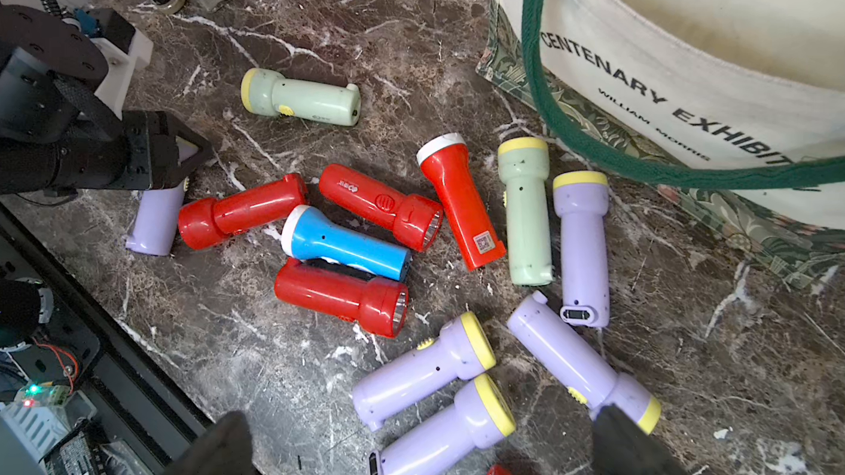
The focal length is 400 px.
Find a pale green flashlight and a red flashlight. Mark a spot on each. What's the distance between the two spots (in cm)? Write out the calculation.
Pale green flashlight: pixel (273, 96), depth ≈ 41.8 cm
Red flashlight: pixel (213, 218), depth ≈ 39.1 cm
Gap in the image plane ≈ 12.7 cm
Depth gap = 41.8 − 39.1 = 2.7 cm
Distance = √(gap in the image plane² + depth gap²) = √(12.7² + 2.7²) = 13.0 cm
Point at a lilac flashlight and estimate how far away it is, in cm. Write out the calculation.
Pixel: (452, 358)
Edges: (354, 406), (485, 336)
Apparent size = √((485 − 354)² + (406 − 336)²) = 149 px
True size ≈ 12.1 cm
Depth = focal length × true size ÷ apparent size = 400 × 12.1 ÷ 149 = 32.5 cm
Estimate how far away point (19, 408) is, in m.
0.406
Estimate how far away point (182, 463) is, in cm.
7.5
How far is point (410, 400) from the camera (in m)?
0.327
